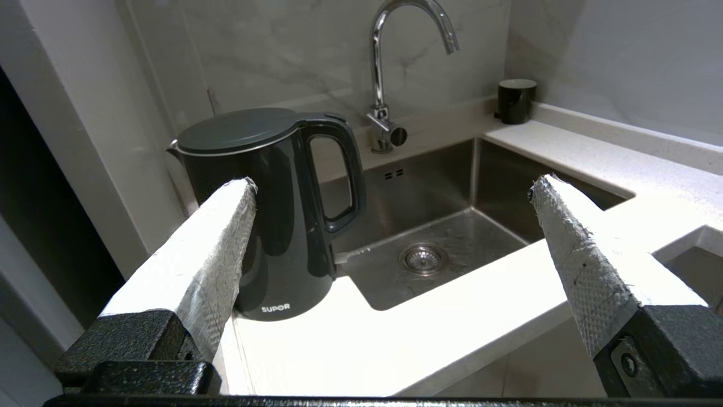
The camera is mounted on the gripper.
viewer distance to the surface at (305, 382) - 37.0 cm
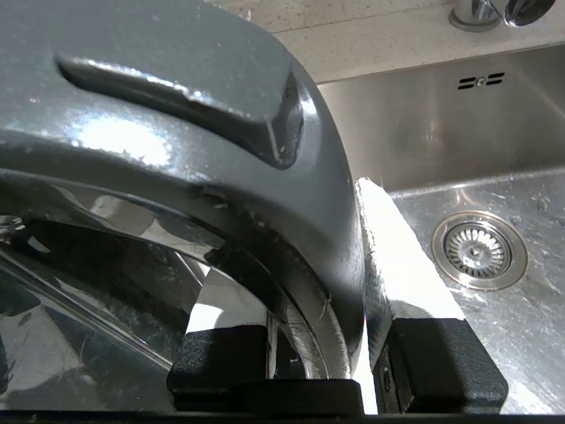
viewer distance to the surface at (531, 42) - 37.9 cm
